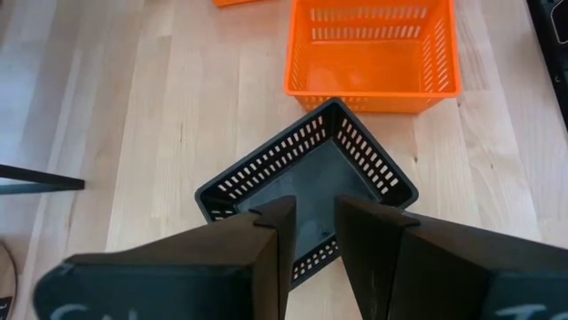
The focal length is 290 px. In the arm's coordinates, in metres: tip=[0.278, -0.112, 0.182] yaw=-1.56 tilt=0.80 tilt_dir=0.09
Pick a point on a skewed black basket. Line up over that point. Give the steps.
Skewed black basket: pixel (306, 181)
Going straight down, the gripper lands at: (313, 259)
Error right in the image ≈ -0.004 m
Error up in the image ≈ 0.080 m
Image right, in the arm's axes = (cos(yaw), sin(yaw)) = (cos(-1.56), sin(-1.56)) = (0.011, -1.000)
Image up, in the arm's axes = (-sin(yaw), cos(yaw)) = (1.000, 0.011)
Move = error right * image right + error up * image up = -0.004 * (0.011, -1.000) + 0.080 * (1.000, 0.011) = (0.080, 0.005) m
Goal = tip + move = (0.278, -0.112) + (0.080, 0.005) = (0.358, -0.107) m
Distance to move = sqrt(0.080^2 + 0.005^2) = 0.080 m
Lined up to begin with (within 0.02 m)? 0.080 >= 0.02, so no
